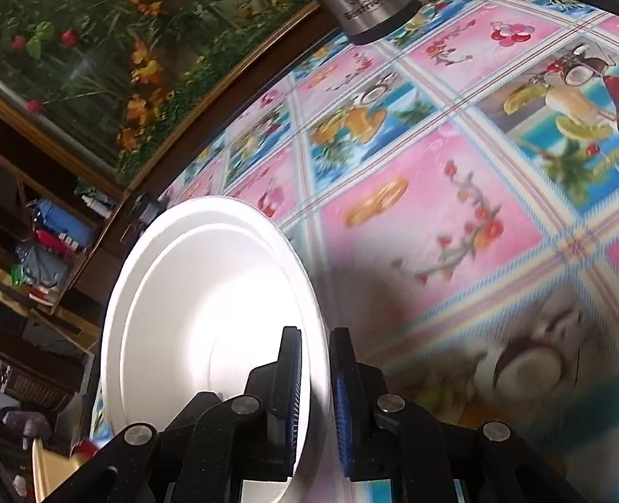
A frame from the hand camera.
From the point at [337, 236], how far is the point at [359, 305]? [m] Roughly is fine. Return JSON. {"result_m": 0.06}
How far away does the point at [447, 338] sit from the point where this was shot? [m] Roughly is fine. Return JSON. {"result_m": 0.15}
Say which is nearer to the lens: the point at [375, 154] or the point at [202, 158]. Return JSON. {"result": "point at [375, 154]"}
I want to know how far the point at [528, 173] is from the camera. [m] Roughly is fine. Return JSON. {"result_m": 0.16}
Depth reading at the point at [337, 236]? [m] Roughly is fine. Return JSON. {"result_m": 0.24}
